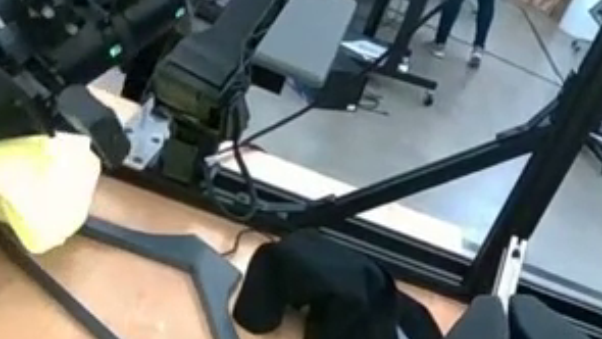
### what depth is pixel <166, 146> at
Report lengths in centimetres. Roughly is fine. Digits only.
76

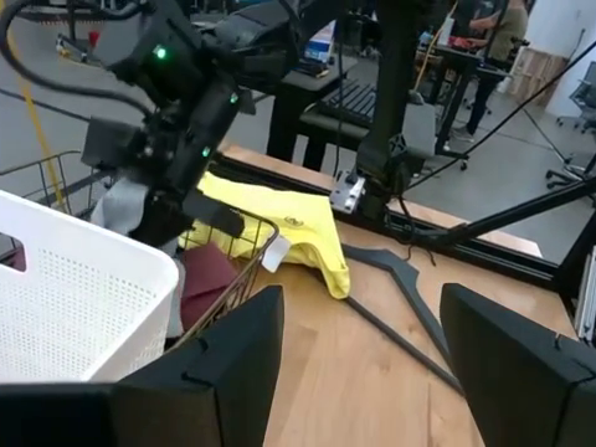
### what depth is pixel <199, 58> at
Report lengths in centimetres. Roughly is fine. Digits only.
35

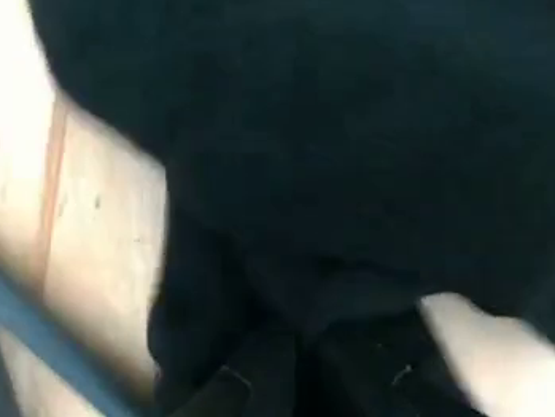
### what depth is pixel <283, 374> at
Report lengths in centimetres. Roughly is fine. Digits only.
7

